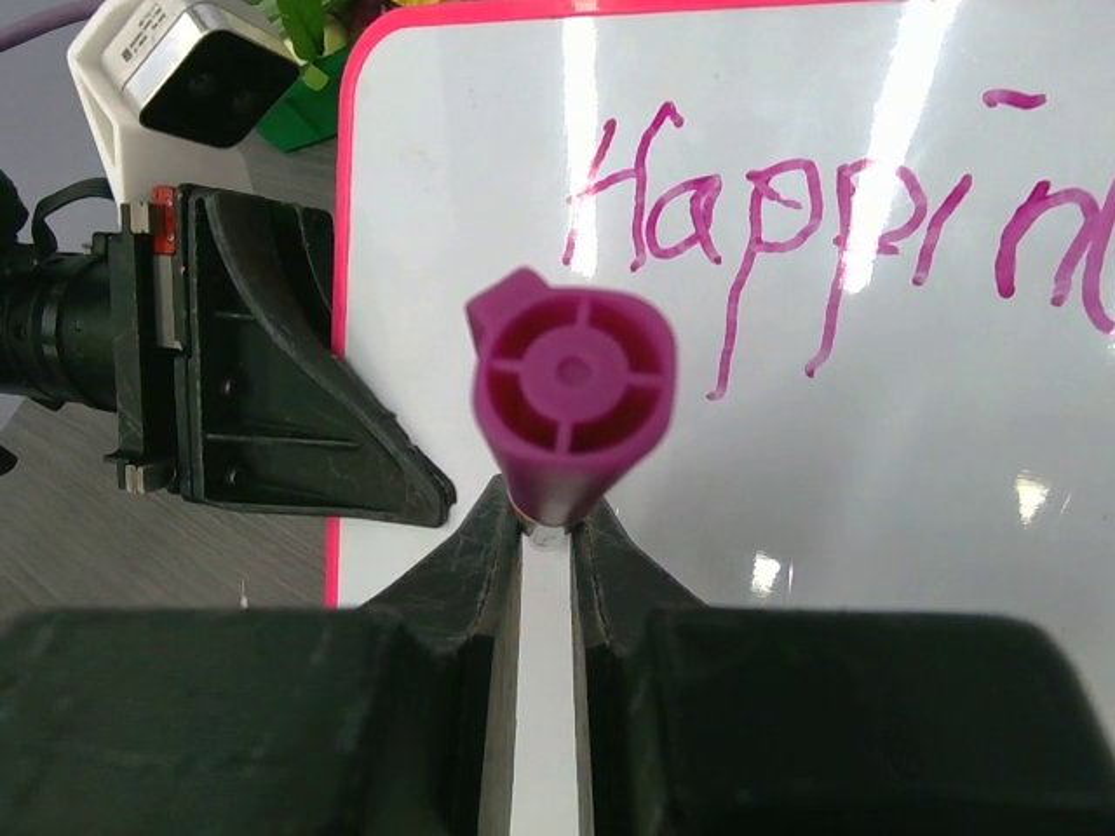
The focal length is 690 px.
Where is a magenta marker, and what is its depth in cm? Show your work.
Position in the image: (575, 387)
Edge pixels: (474, 403), (675, 388)
Size in the image = √((675 − 474)² + (403 − 388)²) = 202 px
Actual size ≈ 1.6 cm
Distance = focal length × actual size / size in the image = 690 × 1.6 / 202 = 5.5 cm
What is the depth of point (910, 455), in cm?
15.3
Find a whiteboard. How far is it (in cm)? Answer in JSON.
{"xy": [899, 448], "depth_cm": 15.4}
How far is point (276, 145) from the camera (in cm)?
50.6
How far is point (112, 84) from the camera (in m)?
0.20
